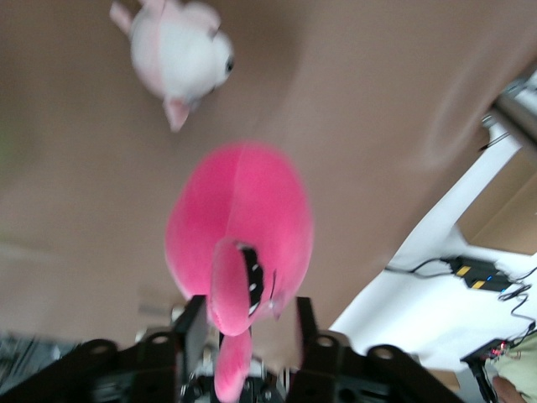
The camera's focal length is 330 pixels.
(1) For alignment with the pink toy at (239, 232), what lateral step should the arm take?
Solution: left 1.1cm
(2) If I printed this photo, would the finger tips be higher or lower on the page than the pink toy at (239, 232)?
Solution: lower
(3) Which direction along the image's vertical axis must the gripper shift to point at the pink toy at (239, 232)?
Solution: up
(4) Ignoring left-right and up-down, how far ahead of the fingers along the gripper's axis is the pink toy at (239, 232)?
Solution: 5.5cm
